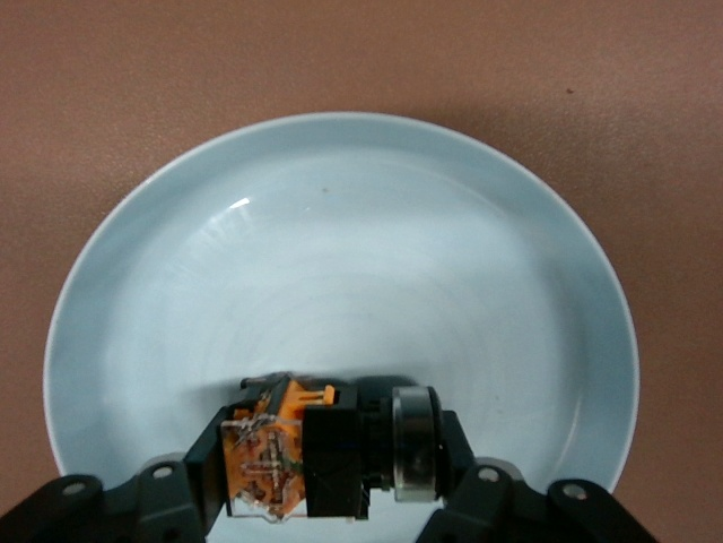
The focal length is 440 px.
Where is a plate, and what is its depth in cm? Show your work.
Location: (347, 246)
Edges: (59, 298), (624, 302)
Apparent span = √((624 - 59)² + (302 - 298)²) = 565 px
Real span ≈ 16.7 cm
Distance from the camera = focal length × real span / apparent span = 440 × 16.7 / 565 = 13.0 cm
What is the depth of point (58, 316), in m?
0.12
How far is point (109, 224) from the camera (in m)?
0.12
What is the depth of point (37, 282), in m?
0.14
